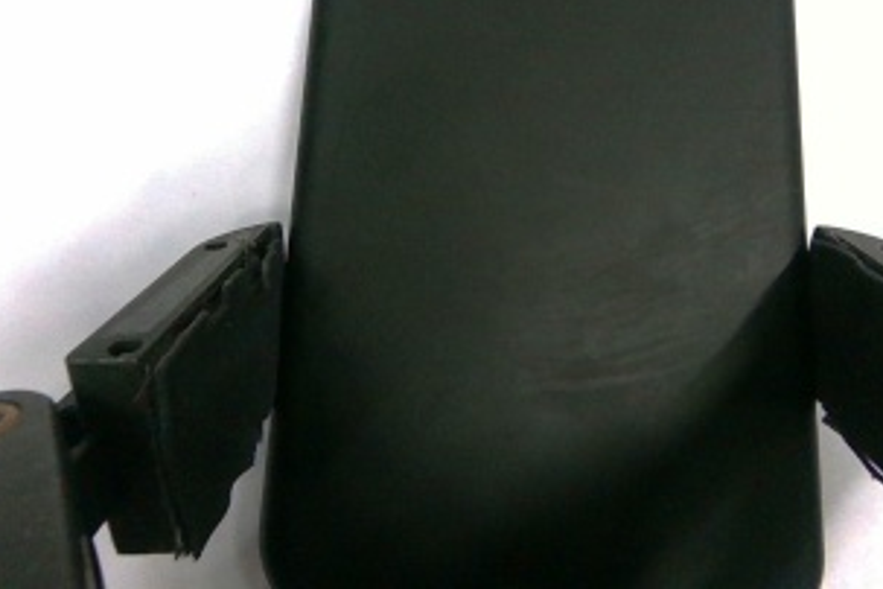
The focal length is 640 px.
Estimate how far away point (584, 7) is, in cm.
9.3
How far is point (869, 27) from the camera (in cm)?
10.8
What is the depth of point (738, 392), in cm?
8.3
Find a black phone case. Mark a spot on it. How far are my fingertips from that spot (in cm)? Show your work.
Where the fingertips would meet: pixel (540, 250), depth ~ 11.2 cm
Black phone case: pixel (546, 427), depth ~ 8.3 cm
Forward = object depth - fingertip depth = 8.3 - 11.2 = -2.9 cm
Right of the fingertips ~ -0.2 cm
Down from the fingertips ~ 2.3 cm
Total distance = sqrt(forward**2 + right**2 + down**2) = sqrt((-2.9)**2 + (-0.2)**2 + 2.3**2) = 3.7 cm
